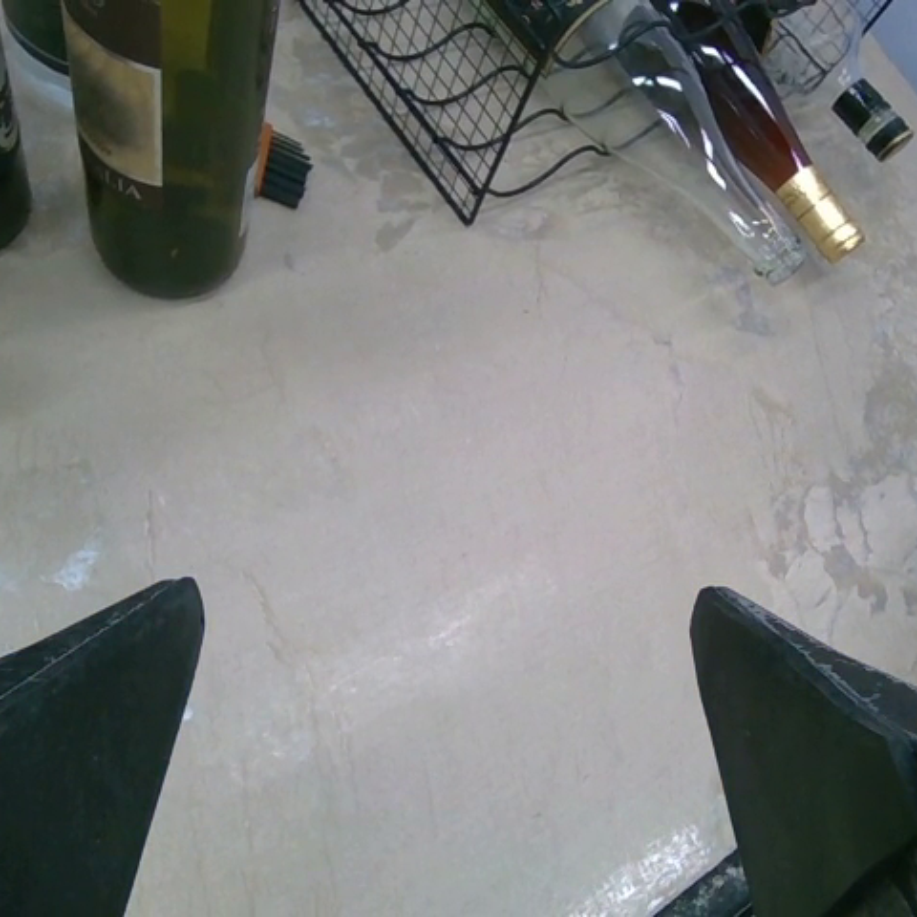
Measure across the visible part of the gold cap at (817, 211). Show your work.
Actual size ≈ 6.2 cm
Edge pixels: (792, 178), (847, 251)
Size in the image = √((847 − 792)² + (251 − 178)²) = 91 px
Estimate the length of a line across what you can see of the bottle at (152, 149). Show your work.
Actual size ≈ 6.8 cm
Edge pixels: (81, 149), (256, 149)
Size in the image = 256 − 81 = 175 px
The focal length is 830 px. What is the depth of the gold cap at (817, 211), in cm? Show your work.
Depth = focal length × actual size ÷ size in the image = 830 × 6.2 ÷ 91 = 56.5 cm
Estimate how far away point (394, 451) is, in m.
0.42
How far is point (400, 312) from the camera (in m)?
0.46
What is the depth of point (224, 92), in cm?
30.5
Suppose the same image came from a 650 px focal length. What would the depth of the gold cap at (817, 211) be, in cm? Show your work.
Depth = focal length × actual size ÷ size in the image = 650 × 6.2 ÷ 91 = 44.3 cm
